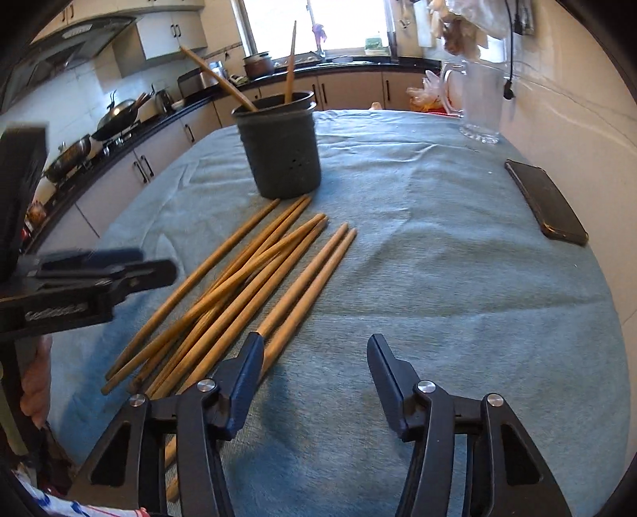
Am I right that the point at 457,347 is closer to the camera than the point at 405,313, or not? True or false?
True

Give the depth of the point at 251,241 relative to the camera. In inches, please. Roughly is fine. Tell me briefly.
That's 8 in.

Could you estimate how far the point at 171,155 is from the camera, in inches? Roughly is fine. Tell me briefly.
Roughly 41 in.

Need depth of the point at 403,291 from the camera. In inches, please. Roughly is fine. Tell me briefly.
6 in from the camera.

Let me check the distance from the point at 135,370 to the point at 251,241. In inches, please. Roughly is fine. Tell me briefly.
The distance is about 6 in.

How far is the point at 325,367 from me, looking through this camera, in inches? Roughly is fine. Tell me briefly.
I'd estimate 5 in.

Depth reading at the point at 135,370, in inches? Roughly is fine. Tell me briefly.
I'd estimate 5 in.

